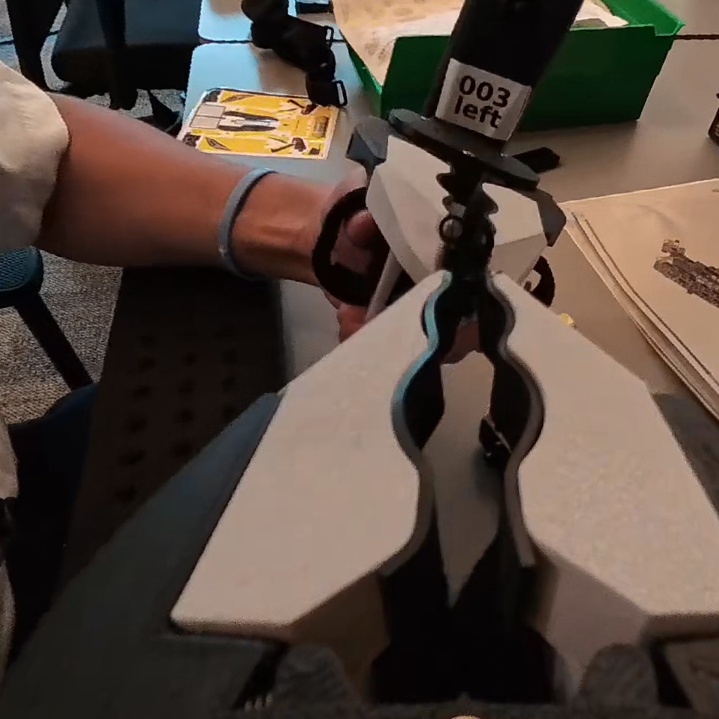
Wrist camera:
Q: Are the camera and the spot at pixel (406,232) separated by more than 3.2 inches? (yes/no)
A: Yes
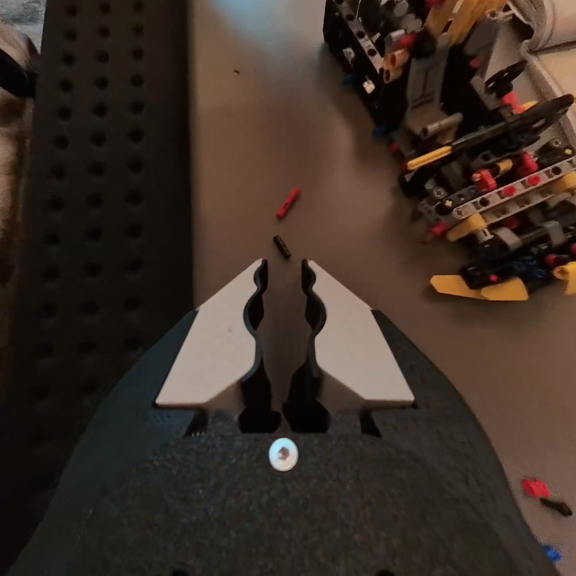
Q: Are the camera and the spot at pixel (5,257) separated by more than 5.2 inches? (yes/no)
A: Yes
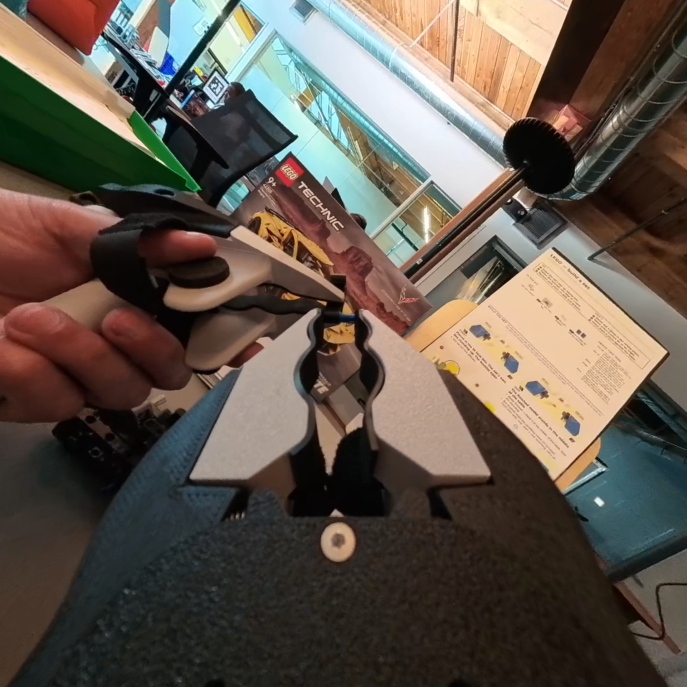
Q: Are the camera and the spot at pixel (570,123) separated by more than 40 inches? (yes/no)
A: Yes
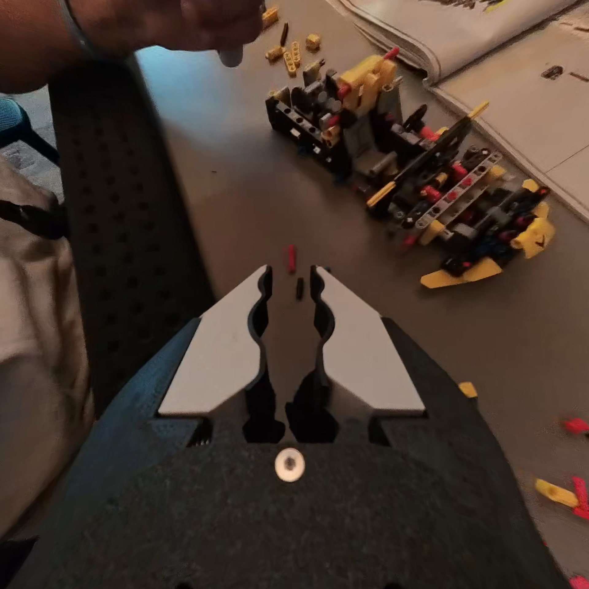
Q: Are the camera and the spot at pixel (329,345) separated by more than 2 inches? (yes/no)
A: Yes
